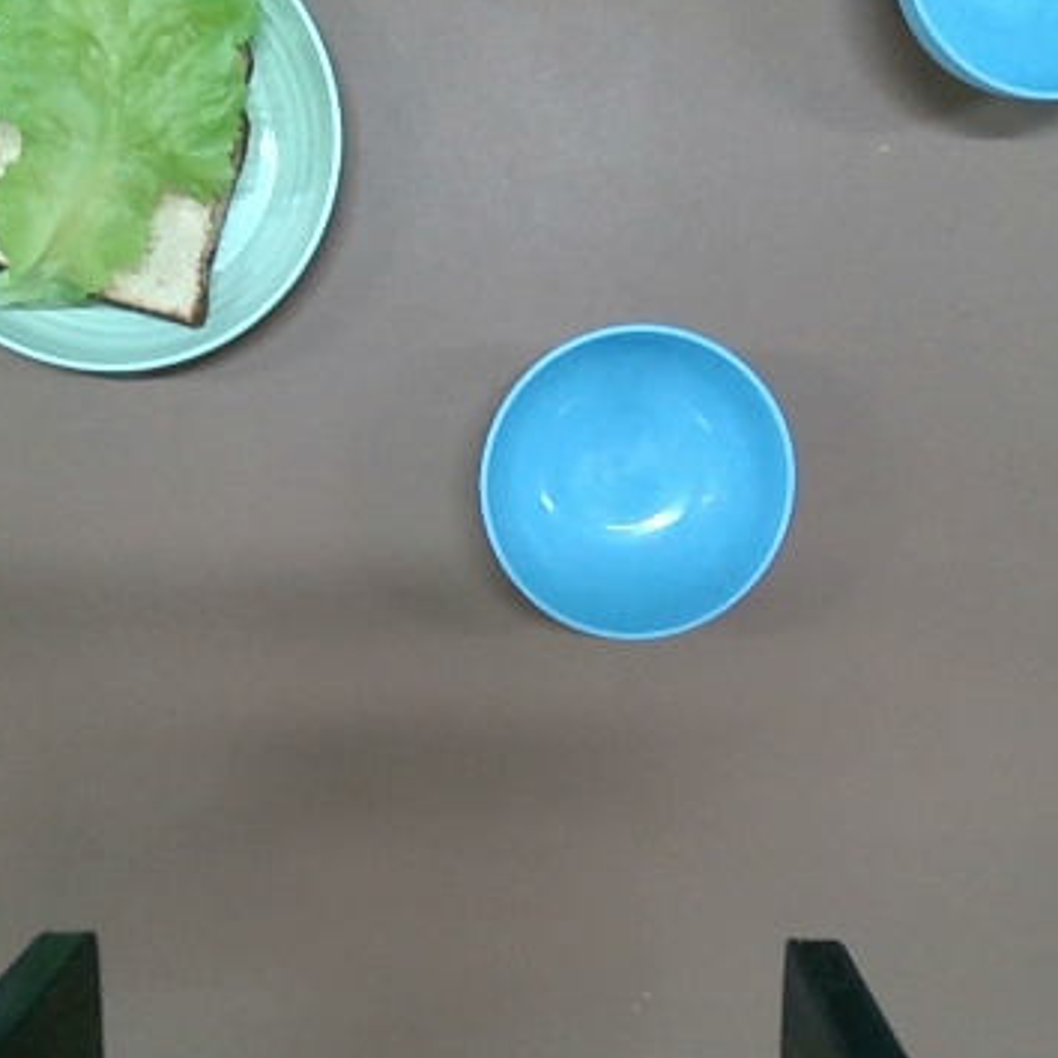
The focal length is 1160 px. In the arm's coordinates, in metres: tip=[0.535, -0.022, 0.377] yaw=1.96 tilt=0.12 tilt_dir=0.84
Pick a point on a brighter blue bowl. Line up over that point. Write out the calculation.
Brighter blue bowl: pixel (641, 461)
Going straight down, the gripper lands at: (454, 501)
Offset right in the picture: about 0.086 m
Offset up in the picture: about 0.018 m
Picture right, in the arm's axes = (cos(yaw), sin(yaw)) = (cos(1.96), sin(1.96)) = (-0.379, 0.925)
Picture up, in the arm's axes = (-sin(yaw), cos(yaw)) = (-0.925, -0.379)
Move = offset right * picture right + offset up * picture up = 0.086 * (-0.379, 0.925) + 0.018 * (-0.925, -0.379) = (-0.049, 0.073) m
Goal = tip + move = (0.535, -0.022) + (-0.049, 0.073) = (0.486, 0.051) m
Distance to move = sqrt((-0.049)^2 + 0.073^2) = 0.088 m
Lined up already (within 0.02 m)? 0.088 >= 0.02, so no
